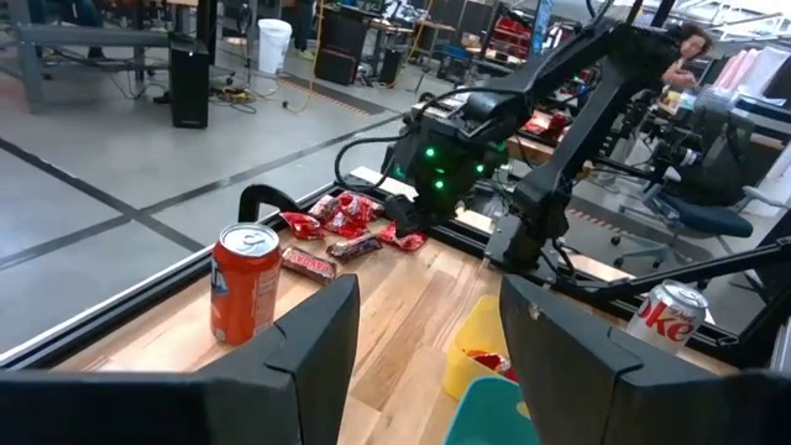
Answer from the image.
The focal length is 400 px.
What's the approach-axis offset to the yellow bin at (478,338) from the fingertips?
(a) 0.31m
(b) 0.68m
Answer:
(a)
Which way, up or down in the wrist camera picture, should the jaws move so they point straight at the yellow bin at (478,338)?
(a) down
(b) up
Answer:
(a)
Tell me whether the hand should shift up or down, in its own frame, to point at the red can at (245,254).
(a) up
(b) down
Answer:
(b)
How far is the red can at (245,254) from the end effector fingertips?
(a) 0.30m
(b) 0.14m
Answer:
(a)
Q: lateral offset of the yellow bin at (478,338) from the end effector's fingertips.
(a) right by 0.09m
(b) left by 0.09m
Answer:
(a)
